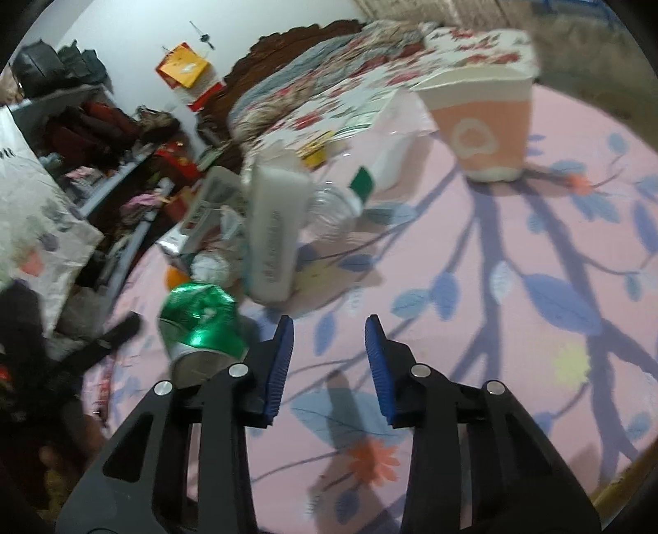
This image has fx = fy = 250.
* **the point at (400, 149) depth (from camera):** 233 mm.
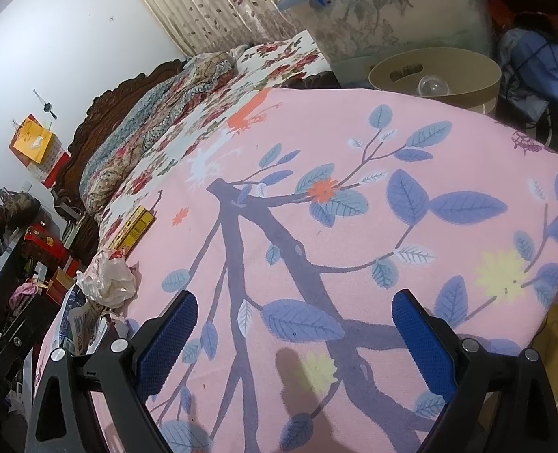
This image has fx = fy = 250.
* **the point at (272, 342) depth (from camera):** 146 mm.
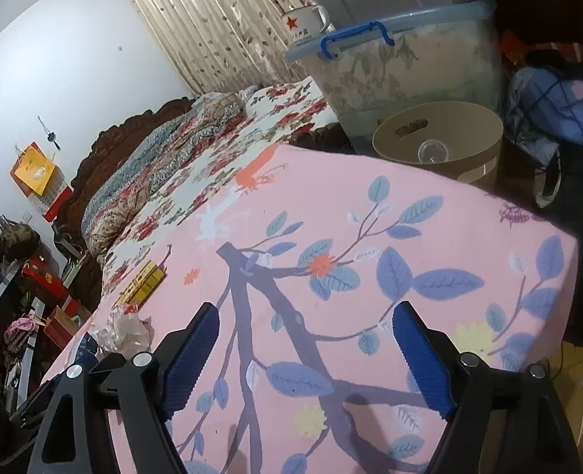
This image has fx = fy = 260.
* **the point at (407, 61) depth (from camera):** 368 mm.
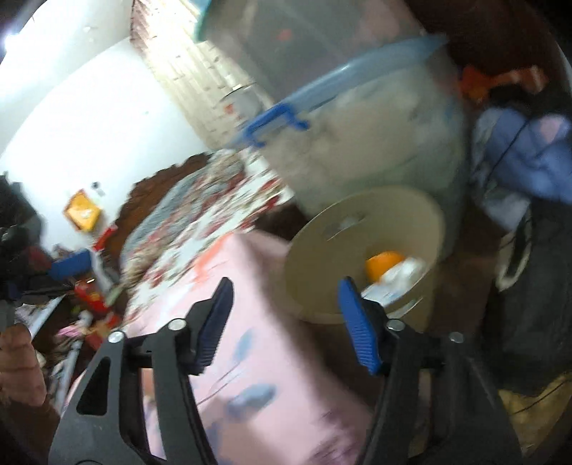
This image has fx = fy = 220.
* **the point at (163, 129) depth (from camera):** 2096 mm.
